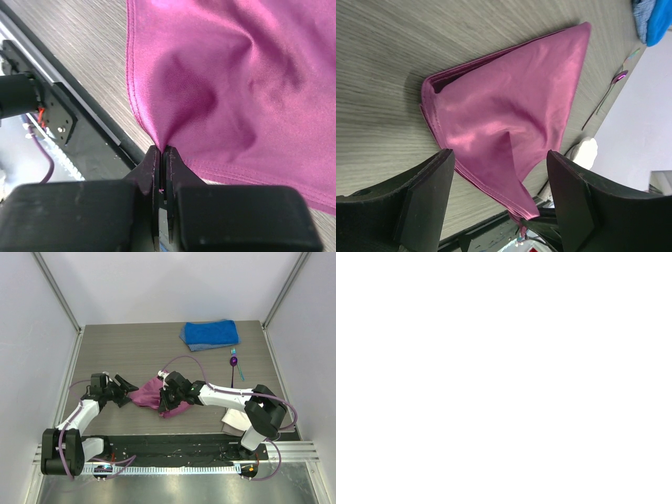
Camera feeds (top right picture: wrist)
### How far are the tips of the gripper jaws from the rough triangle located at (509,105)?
8.7 centimetres

